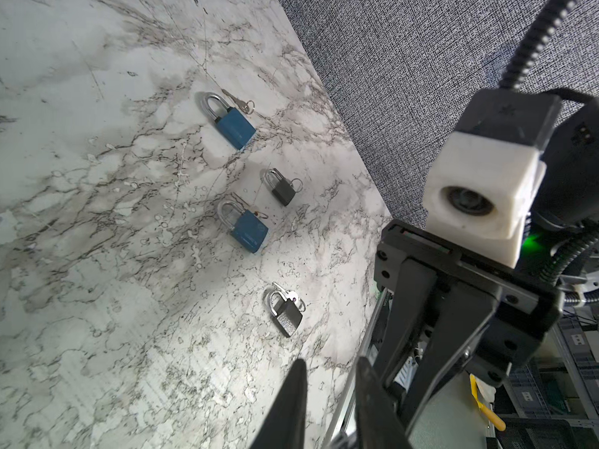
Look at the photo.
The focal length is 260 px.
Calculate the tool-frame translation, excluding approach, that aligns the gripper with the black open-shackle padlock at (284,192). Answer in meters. It's 0.060 meters left and 0.037 meters down.
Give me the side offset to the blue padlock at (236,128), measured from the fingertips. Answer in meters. Close to 0.116 meters left.
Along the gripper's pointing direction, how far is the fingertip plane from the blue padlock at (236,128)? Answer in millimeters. 286 millimeters or so.
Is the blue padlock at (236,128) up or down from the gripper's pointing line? Move the gripper up.
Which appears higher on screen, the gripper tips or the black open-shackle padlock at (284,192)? In the shot, the black open-shackle padlock at (284,192) appears higher than the gripper tips.
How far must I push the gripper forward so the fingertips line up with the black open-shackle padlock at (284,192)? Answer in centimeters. It's 29.0 centimeters.
